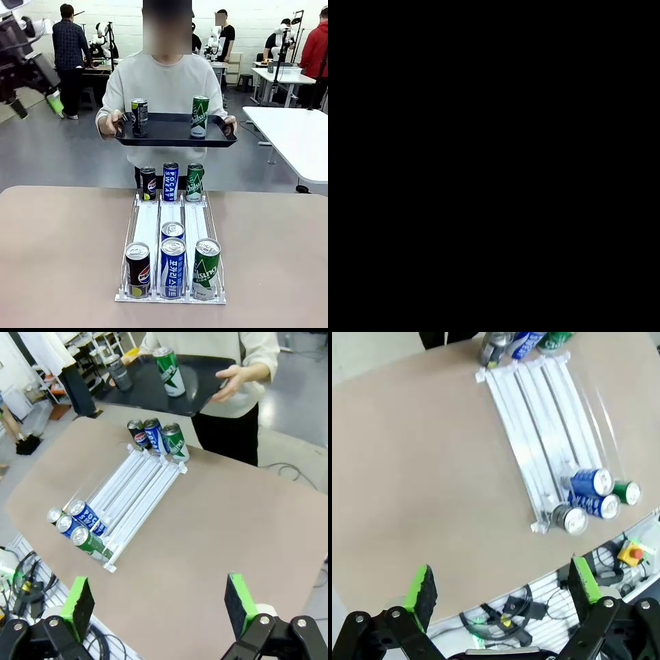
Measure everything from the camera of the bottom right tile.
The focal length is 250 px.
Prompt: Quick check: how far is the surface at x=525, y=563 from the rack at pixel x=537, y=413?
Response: ~0.349 meters.

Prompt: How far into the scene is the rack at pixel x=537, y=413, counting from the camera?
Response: ~0.536 meters.

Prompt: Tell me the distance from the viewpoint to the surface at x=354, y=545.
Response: ~0.468 meters.

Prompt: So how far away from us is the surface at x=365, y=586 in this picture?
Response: ~0.480 meters.

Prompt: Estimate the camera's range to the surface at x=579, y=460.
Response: ~0.574 meters.

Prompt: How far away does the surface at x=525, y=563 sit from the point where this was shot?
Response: ~0.573 meters.

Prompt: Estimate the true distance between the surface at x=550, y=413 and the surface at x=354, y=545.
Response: ~0.532 meters.

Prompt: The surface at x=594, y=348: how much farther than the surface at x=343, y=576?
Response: ~0.107 meters.

